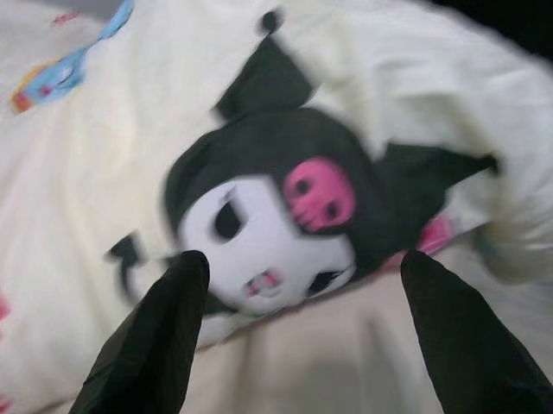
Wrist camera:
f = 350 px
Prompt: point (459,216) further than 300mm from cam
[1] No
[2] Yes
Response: 1

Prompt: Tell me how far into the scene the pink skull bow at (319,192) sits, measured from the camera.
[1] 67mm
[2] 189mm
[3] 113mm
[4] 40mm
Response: 2

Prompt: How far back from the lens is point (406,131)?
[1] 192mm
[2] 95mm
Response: 1

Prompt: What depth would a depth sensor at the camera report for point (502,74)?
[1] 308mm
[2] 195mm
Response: 2

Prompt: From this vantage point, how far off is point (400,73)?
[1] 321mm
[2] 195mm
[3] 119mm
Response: 2

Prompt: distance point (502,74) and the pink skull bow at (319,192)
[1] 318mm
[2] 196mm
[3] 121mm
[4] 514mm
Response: 3

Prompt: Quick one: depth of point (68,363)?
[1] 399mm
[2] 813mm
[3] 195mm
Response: 3

